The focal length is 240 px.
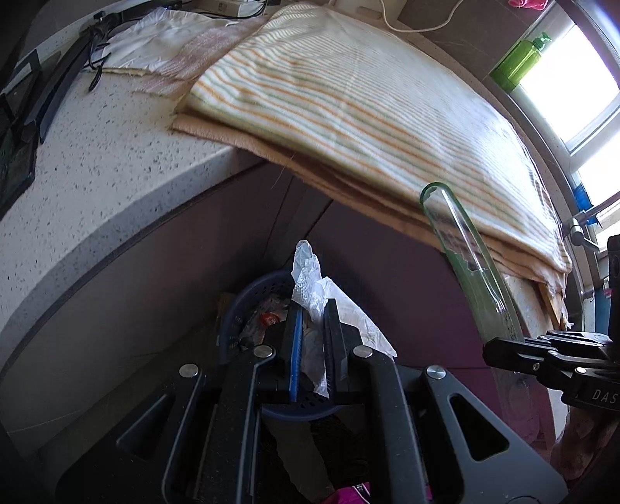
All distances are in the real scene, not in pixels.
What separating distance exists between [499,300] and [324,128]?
0.166m

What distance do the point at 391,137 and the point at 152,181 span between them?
17.8cm

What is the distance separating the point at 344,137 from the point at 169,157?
0.387 ft

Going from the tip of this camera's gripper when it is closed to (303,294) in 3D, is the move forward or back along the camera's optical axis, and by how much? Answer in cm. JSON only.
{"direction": "back", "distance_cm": 2.2}

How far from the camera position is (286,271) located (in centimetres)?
37.4

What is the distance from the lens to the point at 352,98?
172 mm

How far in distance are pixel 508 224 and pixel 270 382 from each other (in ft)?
0.828

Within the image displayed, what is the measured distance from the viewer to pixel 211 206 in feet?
0.688

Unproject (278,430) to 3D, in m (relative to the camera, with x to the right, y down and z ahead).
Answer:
(-0.124, 0.695, 0.695)

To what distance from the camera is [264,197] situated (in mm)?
288

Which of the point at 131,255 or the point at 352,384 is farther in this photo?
the point at 131,255

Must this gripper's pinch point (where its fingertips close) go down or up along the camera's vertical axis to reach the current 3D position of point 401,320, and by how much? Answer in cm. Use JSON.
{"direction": "down", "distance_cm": 9.8}

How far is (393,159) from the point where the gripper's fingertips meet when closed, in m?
0.128

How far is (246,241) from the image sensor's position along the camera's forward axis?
0.381m

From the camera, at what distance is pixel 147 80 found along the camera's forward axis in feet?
0.430

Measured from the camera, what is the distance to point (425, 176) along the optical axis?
17.4 centimetres

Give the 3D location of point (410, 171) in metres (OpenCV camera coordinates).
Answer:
(0.079, -0.060, 0.172)

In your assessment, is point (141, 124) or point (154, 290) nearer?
point (141, 124)

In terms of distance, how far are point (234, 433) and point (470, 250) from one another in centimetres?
15.8

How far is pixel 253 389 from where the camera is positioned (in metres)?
0.058

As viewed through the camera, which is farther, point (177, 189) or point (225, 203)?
point (225, 203)

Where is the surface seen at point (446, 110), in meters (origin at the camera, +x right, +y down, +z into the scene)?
(0.175, -0.176, 0.237)

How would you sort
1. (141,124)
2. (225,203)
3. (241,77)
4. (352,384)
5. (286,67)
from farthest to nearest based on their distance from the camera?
(225,203), (286,67), (241,77), (141,124), (352,384)

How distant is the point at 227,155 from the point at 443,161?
180 mm

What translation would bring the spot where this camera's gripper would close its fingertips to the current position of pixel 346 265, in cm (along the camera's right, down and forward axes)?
(6.2, -0.1, 29.1)

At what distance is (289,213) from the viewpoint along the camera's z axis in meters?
0.428

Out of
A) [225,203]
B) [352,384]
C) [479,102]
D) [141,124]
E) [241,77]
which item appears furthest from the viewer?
[479,102]
